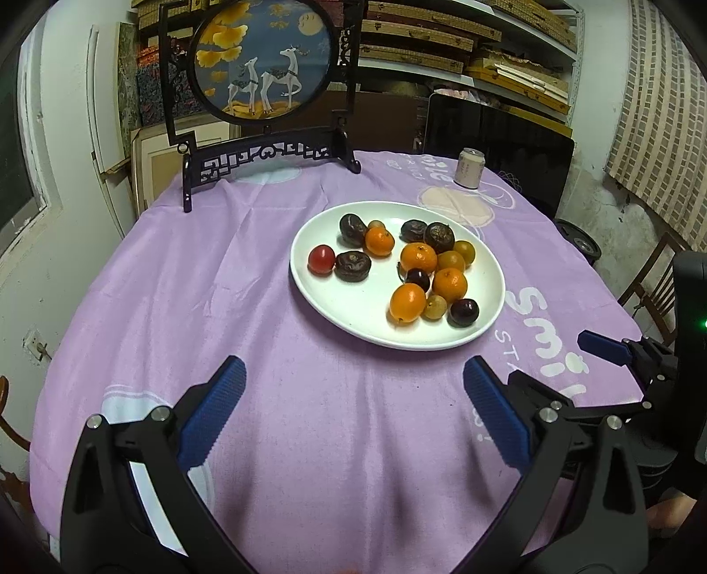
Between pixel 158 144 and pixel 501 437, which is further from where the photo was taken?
pixel 158 144

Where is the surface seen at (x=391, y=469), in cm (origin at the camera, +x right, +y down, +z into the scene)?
(2.9, 14.4, 17.0)

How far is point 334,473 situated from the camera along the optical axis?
16.5 cm

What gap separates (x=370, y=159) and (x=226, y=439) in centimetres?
67.0

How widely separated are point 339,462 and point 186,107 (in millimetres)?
1523

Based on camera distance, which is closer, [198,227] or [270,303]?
[270,303]

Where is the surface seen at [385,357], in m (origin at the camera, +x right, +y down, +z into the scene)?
(0.031, 0.073, 0.249)

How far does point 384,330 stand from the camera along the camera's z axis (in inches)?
10.29

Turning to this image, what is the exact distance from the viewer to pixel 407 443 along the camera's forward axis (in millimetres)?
186

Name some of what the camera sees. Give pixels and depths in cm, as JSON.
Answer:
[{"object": "round bench", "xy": [274, 283], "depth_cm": 29.0}, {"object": "deer screen", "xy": [261, 58], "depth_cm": 36.1}]

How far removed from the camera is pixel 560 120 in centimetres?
108.3

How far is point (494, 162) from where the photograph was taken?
46.21 inches

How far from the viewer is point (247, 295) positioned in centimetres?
28.5

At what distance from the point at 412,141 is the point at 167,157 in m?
1.218

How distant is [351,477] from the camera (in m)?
0.163

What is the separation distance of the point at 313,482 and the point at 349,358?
4.67 inches

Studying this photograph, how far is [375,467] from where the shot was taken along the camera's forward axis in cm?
16.9

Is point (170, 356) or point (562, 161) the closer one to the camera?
point (170, 356)
